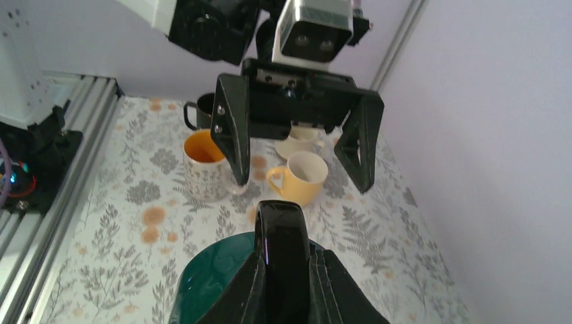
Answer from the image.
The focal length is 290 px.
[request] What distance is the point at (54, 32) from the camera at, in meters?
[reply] approximately 0.660 m
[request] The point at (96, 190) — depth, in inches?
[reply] approximately 21.5 in
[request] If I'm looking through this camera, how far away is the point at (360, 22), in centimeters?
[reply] approximately 19.5 cm
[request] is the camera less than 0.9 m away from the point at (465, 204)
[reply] yes
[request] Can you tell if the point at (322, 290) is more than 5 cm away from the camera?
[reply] yes
